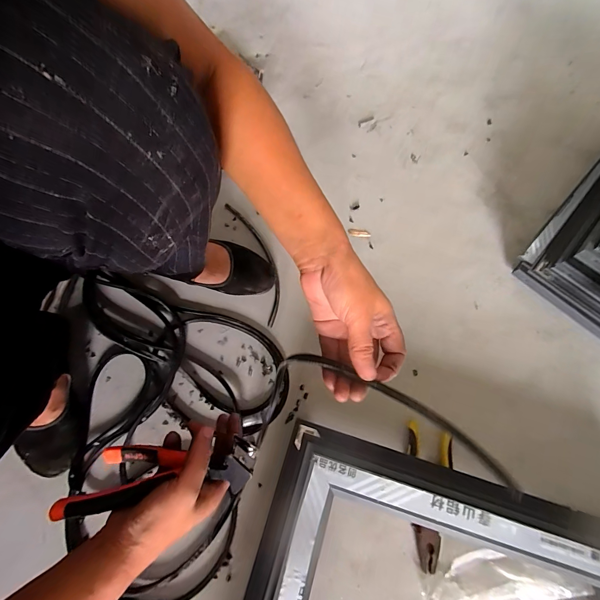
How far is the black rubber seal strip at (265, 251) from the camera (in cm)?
61.6
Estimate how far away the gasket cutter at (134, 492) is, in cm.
31.5
